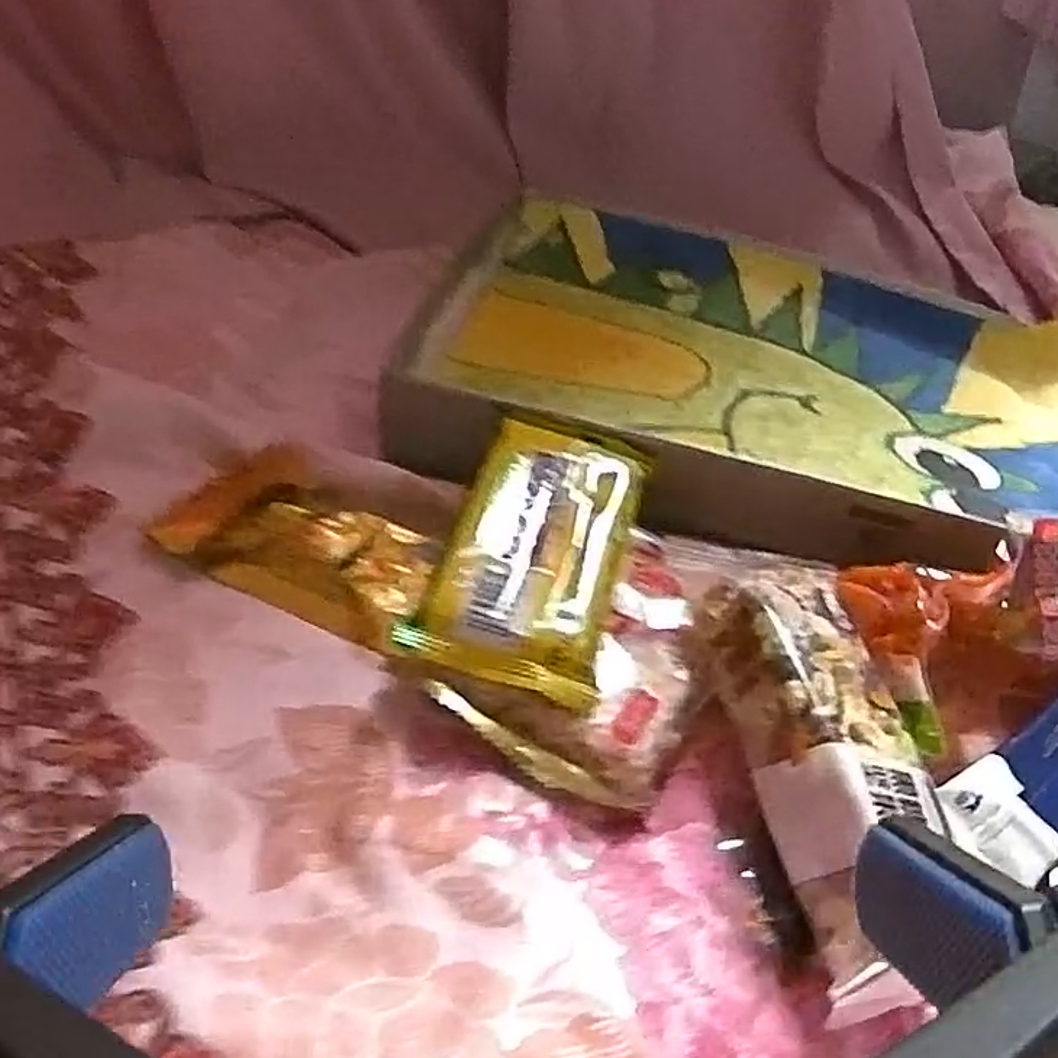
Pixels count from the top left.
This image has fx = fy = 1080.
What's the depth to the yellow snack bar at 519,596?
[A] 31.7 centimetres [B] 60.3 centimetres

A

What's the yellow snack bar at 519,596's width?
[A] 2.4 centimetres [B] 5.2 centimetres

B

